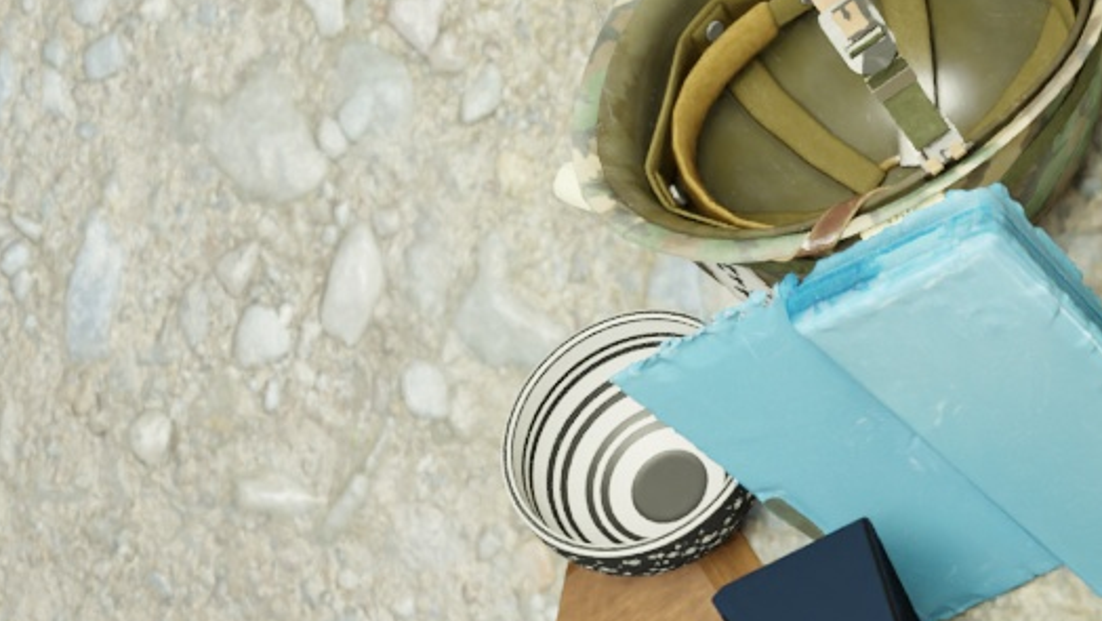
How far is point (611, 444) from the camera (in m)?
0.84
